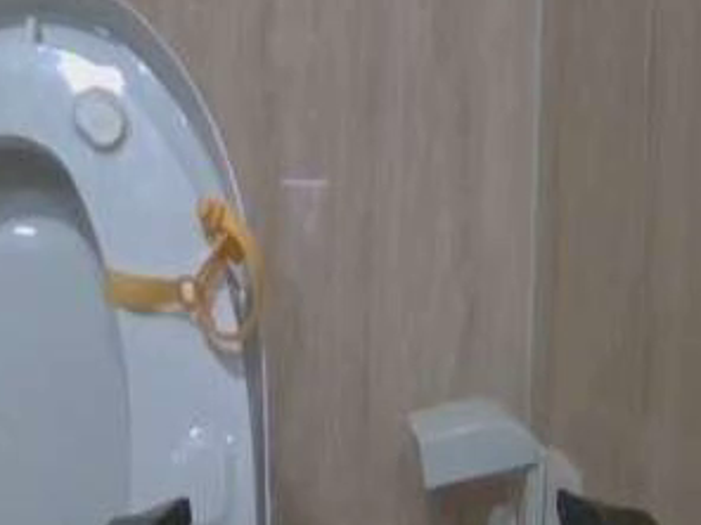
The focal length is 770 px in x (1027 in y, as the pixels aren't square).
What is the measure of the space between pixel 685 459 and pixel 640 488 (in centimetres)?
6.8

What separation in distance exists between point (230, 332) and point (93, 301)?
113 millimetres

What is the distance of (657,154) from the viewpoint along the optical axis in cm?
60.0

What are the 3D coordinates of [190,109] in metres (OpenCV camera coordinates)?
(-0.113, -0.081, 0.540)

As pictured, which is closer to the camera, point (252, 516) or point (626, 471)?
point (252, 516)

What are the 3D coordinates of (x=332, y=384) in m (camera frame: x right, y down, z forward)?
(-0.020, 0.098, 0.832)

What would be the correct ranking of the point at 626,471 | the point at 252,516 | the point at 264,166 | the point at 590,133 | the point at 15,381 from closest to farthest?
the point at 252,516 < the point at 15,381 < the point at 626,471 < the point at 590,133 < the point at 264,166

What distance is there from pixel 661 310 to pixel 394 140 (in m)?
0.338

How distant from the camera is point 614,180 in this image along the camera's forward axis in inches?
26.34

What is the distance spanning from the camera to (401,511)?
0.840 m

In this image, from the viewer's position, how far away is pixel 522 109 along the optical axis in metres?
0.843

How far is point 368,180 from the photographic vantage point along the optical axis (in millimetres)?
830

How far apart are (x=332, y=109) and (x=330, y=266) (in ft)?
0.412

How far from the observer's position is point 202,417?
0.477 metres

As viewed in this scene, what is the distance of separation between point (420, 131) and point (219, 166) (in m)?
0.353

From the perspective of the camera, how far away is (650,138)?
0.613m

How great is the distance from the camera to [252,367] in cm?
48.7

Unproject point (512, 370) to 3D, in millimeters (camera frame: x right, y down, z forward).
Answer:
(177, 88, 844)

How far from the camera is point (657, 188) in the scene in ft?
1.962

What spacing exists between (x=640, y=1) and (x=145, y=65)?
399mm

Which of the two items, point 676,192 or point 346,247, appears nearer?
point 676,192

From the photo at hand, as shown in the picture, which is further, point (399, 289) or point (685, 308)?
point (399, 289)

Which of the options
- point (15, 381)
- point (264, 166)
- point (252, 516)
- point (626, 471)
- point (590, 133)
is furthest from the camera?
point (264, 166)
